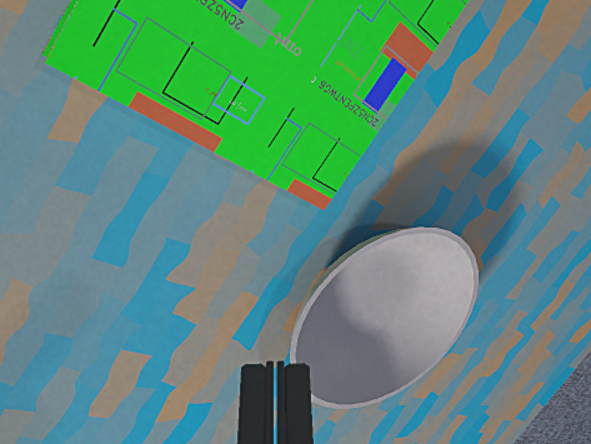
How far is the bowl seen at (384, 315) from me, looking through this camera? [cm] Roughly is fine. 31 cm
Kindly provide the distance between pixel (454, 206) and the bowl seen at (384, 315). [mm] 70 mm
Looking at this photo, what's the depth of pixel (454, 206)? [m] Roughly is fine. 0.30 m
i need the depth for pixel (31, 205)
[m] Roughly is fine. 0.20 m
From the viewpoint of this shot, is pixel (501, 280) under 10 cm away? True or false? false
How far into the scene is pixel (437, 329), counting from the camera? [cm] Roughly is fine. 32 cm
